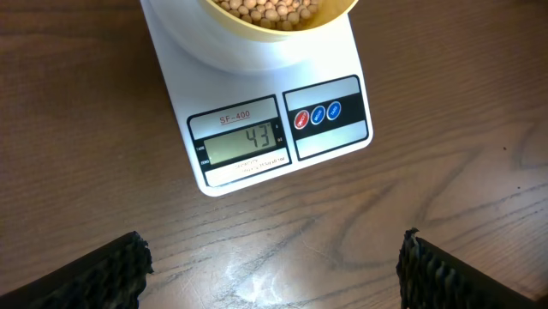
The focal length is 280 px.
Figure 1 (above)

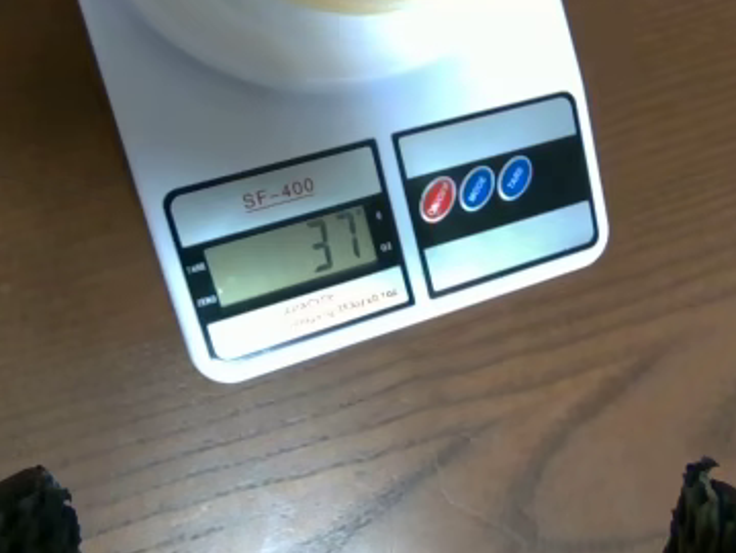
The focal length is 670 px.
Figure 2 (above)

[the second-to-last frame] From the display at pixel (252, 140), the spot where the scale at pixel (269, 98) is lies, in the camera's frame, 0.013 m right, 0.032 m up and 0.001 m back.
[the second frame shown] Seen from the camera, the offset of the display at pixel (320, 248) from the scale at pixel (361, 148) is 0.013 m left, 0.032 m down and 0.000 m forward.
